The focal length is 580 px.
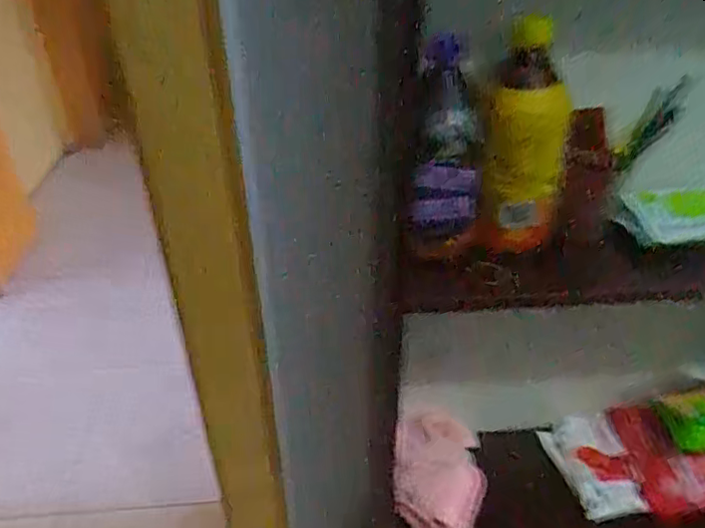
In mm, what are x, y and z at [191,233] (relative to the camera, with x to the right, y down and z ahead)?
(-124, -23, 453)

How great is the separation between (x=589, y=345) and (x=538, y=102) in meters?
0.414

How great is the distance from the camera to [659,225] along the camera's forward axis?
0.588 meters

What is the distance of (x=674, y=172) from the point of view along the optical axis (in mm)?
599

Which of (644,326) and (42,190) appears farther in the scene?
(644,326)

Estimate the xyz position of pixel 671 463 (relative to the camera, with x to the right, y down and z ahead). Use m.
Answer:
(0.425, 0.266, 0.758)

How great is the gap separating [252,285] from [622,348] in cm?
55.3

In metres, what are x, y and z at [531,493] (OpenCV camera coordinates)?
(0.298, 0.382, 0.951)

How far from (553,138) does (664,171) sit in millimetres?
130

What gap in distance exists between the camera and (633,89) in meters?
0.530

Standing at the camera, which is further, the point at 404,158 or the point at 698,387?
the point at 698,387

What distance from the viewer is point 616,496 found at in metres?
0.766

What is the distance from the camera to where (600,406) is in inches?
33.88

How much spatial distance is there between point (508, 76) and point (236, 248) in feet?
0.872

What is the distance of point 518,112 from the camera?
1.720 feet

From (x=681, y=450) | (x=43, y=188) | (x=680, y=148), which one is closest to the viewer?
(x=43, y=188)

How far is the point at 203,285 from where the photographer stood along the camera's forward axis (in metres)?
0.541

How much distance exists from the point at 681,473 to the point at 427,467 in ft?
1.095

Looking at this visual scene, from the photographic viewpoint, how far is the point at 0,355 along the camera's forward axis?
541 mm

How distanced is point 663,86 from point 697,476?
0.526 m

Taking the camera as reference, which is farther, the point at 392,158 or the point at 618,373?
the point at 618,373

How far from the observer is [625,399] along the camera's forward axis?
855mm

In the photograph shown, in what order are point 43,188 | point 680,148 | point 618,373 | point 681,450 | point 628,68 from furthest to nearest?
point 618,373
point 681,450
point 680,148
point 628,68
point 43,188
